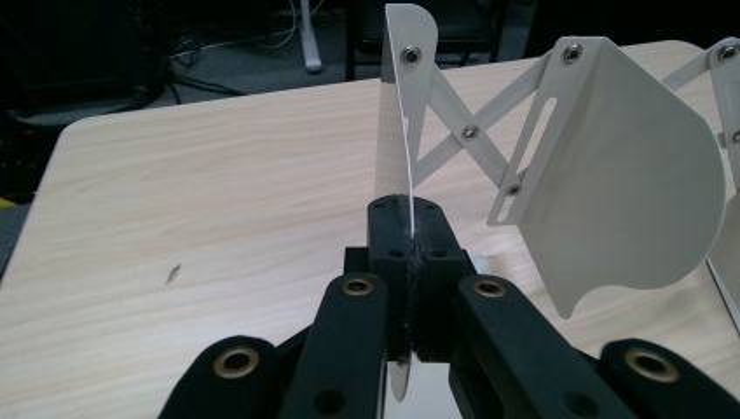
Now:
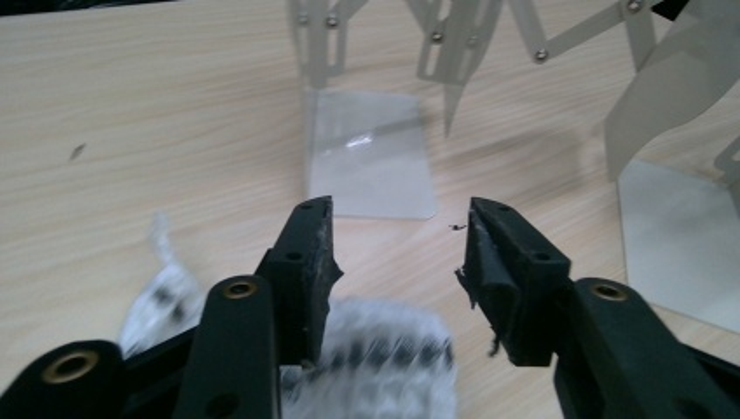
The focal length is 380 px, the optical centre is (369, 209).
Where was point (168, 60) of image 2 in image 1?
[263, 164]
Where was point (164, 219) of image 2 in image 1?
hidden
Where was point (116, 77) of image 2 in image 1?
[214, 183]
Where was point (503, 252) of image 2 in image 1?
on the gripper
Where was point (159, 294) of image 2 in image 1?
out of view
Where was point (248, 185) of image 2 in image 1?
hidden
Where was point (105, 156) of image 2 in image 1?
[197, 281]
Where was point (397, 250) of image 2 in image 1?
out of view
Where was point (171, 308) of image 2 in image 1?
out of view
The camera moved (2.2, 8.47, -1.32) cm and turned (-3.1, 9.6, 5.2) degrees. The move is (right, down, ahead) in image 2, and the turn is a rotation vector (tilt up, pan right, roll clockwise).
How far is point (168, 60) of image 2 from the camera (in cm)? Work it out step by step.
Match in image 1: (263, 164)
Lens distortion: small
Corrected for the turn = (263, 164) rotated by (3.1, -9.6, -5.2) degrees = (184, 153)
Shift in y = 153 − 60 = 93 px
Pixels from centre = 153 − 209 = -56 px
Depth = (focal length × move down − pixels from centre × move ahead) ÷ shift = (380 × 8.47 − (-56) × (-1.32)) ÷ 93 = (3218.6 − 73.92) ÷ 93 = 3144.68 ÷ 93 = 33.8 cm
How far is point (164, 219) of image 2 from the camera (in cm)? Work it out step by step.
Match in image 1: hidden, so can't triangulate
Depth ≈ 22.7 cm
